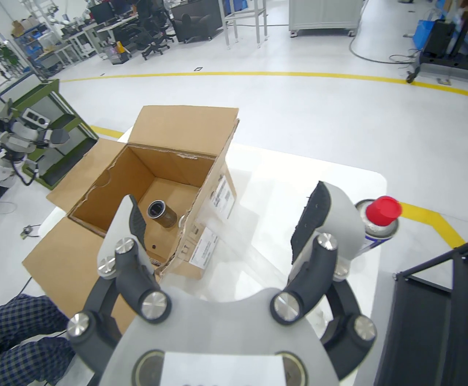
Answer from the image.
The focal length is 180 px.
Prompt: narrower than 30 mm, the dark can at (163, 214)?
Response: Nope

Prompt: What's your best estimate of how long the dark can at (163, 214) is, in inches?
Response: About 3.2 in

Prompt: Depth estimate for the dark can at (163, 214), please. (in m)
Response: About 0.426 m

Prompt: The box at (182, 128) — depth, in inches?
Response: About 16.3 in

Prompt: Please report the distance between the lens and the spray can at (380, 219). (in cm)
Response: About 21.5 cm

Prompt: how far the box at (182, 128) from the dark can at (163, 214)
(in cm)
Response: About 21.3 cm

